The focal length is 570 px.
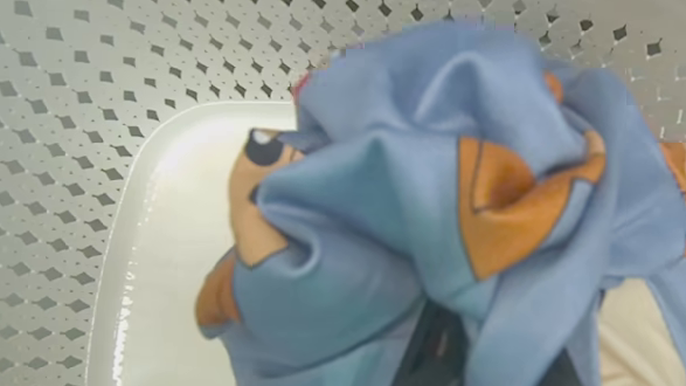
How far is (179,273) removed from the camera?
27.6 cm

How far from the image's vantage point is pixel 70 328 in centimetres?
26.9

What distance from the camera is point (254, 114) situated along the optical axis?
289 millimetres

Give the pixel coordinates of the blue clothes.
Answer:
[429,213]

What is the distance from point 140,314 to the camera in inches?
10.76

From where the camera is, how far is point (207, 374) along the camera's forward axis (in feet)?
0.876

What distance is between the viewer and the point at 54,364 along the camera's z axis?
263 mm

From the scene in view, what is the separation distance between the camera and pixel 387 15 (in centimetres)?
22.6

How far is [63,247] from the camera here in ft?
0.888
